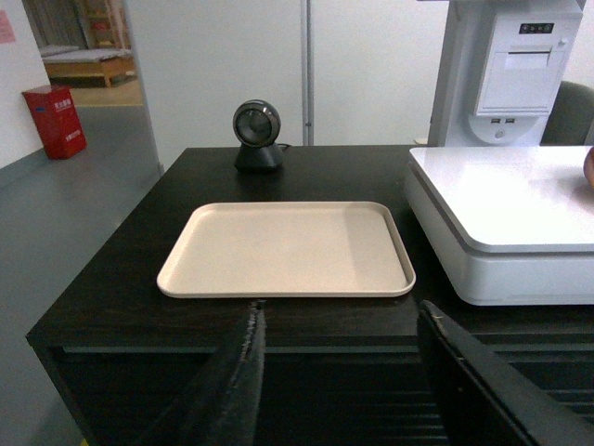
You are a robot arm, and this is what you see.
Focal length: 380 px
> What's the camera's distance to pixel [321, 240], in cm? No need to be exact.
Depth: 52 centimeters.
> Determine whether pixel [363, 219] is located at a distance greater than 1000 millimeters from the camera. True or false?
False
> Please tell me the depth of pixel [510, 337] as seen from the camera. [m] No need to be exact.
Somewhere near 0.37 meters.
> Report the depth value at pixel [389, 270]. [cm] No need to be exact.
It's roughly 46 centimeters from the lens.
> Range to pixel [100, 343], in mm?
384 millimeters or so.
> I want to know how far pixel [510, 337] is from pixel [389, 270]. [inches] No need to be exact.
Just about 6 inches.
